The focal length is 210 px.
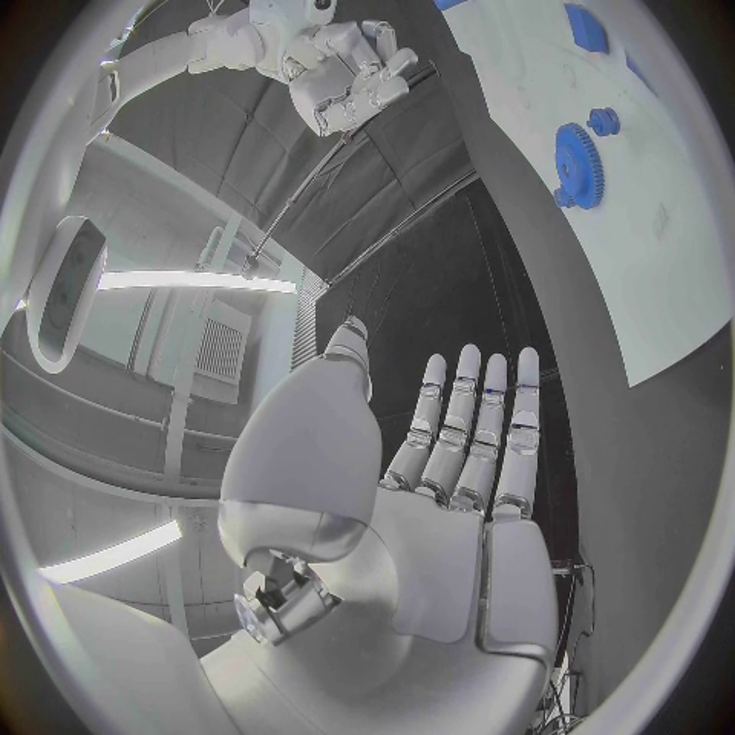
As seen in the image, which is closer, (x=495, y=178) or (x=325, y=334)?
(x=495, y=178)

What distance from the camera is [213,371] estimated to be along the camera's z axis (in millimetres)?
2020

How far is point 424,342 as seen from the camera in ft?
2.750

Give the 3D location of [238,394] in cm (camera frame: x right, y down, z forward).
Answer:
(-161.3, 25.9, 225.2)

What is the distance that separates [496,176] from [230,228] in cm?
281.5

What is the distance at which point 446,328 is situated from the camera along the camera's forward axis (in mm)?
778

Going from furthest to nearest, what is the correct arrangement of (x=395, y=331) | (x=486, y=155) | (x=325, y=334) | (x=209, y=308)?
1. (x=209, y=308)
2. (x=325, y=334)
3. (x=395, y=331)
4. (x=486, y=155)

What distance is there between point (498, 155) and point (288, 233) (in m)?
1.218

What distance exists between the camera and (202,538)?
4.689ft

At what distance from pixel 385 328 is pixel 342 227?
0.574 m

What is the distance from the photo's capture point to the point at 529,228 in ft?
0.892

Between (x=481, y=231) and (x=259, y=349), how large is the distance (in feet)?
8.099

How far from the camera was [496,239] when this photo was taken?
657 millimetres

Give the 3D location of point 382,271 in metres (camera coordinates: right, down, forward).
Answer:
(0.063, -0.416, 1.085)

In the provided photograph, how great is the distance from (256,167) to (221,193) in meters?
0.294

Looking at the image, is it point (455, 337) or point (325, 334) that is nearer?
point (455, 337)

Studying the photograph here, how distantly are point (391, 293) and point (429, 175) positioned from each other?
519 mm

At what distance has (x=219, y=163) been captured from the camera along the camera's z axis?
0.753 meters

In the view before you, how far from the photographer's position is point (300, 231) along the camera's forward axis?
1160 millimetres

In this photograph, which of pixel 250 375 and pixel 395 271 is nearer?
pixel 395 271

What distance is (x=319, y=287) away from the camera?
1.563 meters

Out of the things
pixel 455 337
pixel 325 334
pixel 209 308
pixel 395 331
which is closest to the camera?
pixel 455 337

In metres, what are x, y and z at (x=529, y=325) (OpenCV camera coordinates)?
(0.522, -0.112, 0.568)
